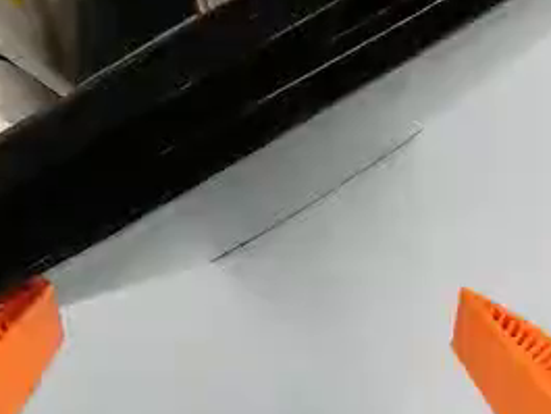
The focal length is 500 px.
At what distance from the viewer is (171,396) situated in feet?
2.928

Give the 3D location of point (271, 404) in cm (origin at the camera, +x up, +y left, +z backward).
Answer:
(-35.2, 0.8, -89.6)

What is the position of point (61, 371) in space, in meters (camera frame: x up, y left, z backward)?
(-0.296, 0.386, -0.893)

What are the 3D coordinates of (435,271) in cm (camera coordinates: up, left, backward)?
(-11.8, -29.3, -92.3)

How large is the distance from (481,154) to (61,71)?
80.1 cm

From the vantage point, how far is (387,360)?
2.976 ft

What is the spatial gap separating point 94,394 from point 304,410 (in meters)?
0.376

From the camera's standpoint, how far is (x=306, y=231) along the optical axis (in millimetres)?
924

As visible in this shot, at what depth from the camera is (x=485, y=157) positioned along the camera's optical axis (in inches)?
37.18

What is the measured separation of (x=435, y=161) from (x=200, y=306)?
51.4 cm

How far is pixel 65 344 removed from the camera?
898 mm

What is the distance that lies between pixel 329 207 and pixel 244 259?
0.184m

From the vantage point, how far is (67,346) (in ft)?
2.942

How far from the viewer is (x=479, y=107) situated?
3.119 feet

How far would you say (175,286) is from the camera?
0.907m

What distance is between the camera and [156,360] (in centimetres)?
89.7
